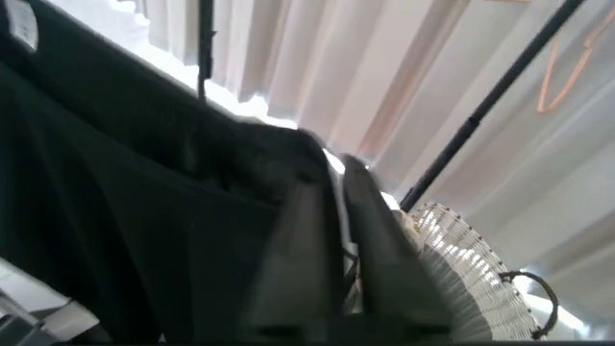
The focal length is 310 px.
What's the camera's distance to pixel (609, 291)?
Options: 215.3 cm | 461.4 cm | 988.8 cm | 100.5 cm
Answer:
100.5 cm
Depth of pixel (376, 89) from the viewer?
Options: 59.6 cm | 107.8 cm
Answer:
107.8 cm
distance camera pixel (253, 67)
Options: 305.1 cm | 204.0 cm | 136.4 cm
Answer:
136.4 cm
